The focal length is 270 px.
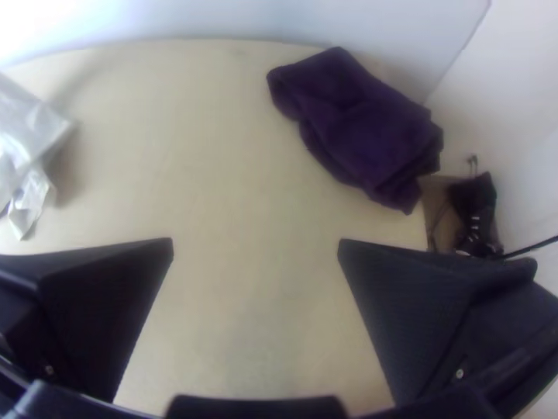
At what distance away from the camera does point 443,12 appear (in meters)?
0.424

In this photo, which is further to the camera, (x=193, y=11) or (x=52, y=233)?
(x=193, y=11)

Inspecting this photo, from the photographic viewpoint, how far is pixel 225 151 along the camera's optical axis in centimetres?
36.9

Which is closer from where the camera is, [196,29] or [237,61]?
[237,61]

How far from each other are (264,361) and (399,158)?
30.1cm

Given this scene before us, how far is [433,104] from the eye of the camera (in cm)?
76.6

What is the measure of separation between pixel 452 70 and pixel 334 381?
84.0 cm

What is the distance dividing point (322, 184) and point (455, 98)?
73.6 centimetres

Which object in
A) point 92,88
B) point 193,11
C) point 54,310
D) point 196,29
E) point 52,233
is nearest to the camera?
point 54,310

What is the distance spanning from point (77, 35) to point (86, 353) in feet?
2.629

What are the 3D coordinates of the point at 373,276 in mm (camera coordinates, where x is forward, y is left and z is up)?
(86, -32, -24)

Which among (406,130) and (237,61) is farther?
(237,61)

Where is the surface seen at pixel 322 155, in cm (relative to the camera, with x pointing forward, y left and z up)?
(36.9, -6.3, 7.5)

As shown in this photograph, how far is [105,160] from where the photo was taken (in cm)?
33.8

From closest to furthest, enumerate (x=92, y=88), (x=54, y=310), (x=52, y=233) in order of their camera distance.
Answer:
(x=54, y=310) < (x=52, y=233) < (x=92, y=88)

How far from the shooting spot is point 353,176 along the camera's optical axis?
34.8 cm

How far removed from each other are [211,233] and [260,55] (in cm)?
34.0

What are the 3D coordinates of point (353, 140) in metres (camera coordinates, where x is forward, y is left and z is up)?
(0.341, -0.102, 0.090)

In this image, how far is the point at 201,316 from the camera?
300mm

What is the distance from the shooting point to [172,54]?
0.416 m

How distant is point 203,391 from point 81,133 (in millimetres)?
435

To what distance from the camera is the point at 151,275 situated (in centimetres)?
8.7

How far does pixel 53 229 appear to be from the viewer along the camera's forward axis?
11.52 inches
